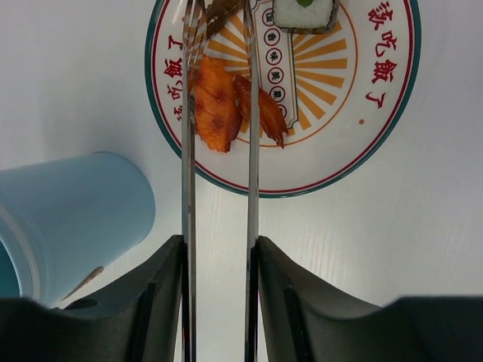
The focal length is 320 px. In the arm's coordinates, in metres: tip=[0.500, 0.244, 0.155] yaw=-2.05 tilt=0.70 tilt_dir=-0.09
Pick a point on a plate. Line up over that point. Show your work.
Plate: at (341, 84)
Going straight down, the gripper lands at: (267, 190)
Offset right in the picture ≈ 0.051 m
Offset up in the picture ≈ 0.083 m
Picture right, in the arm's axes = (cos(yaw), sin(yaw)) = (cos(-2.05), sin(-2.05)) = (-0.461, -0.887)
Picture up, in the arm's axes = (-sin(yaw), cos(yaw)) = (0.887, -0.461)
Move = offset right * picture right + offset up * picture up = 0.051 * (-0.461, -0.887) + 0.083 * (0.887, -0.461) = (0.050, -0.084) m
Target = tip + move = (0.500, 0.244) + (0.050, -0.084) = (0.550, 0.160) m
Distance to move = sqrt(0.050^2 + (-0.084)^2) = 0.098 m
Already lined up (within 0.02 m)? 0.098 >= 0.02, so no
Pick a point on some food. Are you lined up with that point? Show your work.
Food: at (308, 16)
Going straight down, the gripper lands at: (267, 190)
Offset right in the picture ≈ 0.028 m
Offset up in the picture ≈ 0.124 m
Picture right, in the arm's axes = (cos(yaw), sin(yaw)) = (cos(-2.05), sin(-2.05)) = (-0.461, -0.887)
Picture up, in the arm's axes = (-sin(yaw), cos(yaw)) = (0.887, -0.461)
Move = offset right * picture right + offset up * picture up = 0.028 * (-0.461, -0.887) + 0.124 * (0.887, -0.461) = (0.097, -0.082) m
Target = tip + move = (0.500, 0.244) + (0.097, -0.082) = (0.597, 0.162) m
Distance to move = sqrt(0.097^2 + (-0.082)^2) = 0.127 m
Lined up (within 0.02 m)? 0.127 >= 0.02, so no
